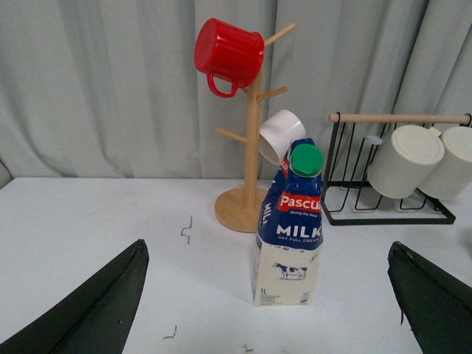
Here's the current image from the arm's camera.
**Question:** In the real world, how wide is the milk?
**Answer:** 70 millimeters.

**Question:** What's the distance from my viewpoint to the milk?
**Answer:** 298 millimeters.

